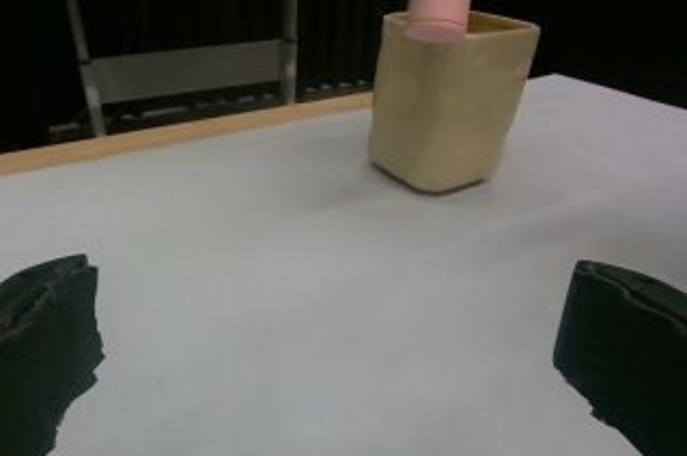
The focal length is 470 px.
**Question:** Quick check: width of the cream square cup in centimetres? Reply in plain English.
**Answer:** roughly 9.9 cm

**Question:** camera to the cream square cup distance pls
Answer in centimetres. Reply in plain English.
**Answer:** I'd estimate 29.5 cm.

